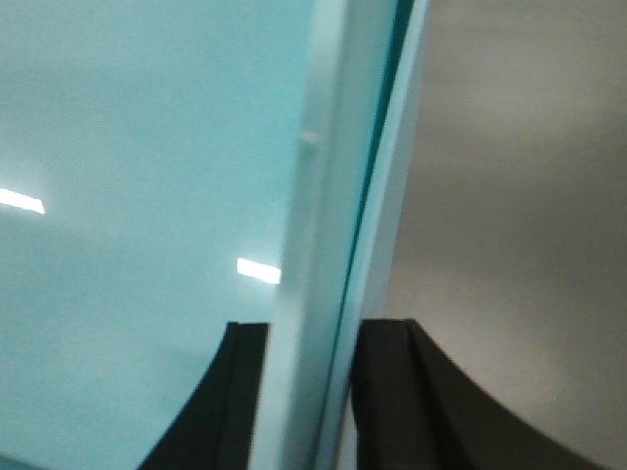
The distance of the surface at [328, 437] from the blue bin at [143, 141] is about 13.2 cm.
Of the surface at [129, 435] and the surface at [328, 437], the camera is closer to the surface at [328, 437].
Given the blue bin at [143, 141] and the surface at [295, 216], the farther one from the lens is the blue bin at [143, 141].
